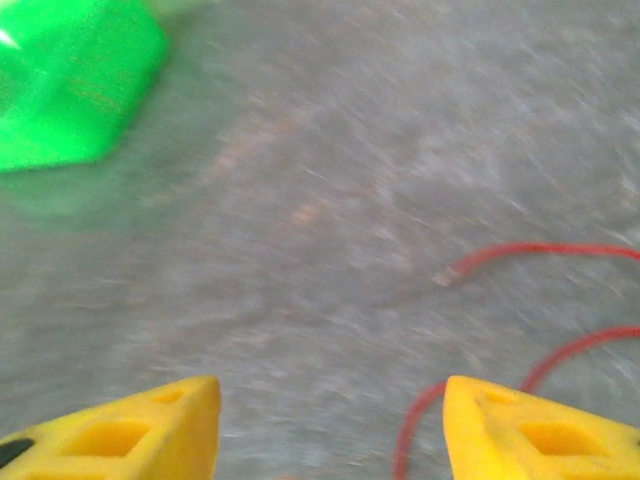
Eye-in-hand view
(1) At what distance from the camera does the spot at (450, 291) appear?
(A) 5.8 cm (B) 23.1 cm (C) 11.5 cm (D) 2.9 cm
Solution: (B)
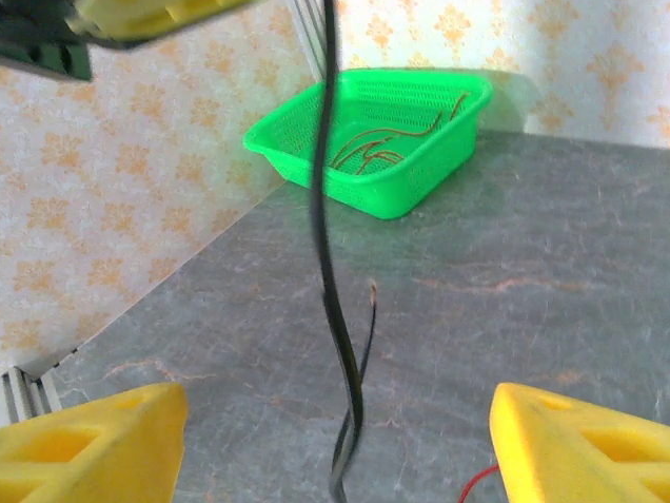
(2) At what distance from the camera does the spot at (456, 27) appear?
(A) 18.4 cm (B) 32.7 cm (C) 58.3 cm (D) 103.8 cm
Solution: (C)
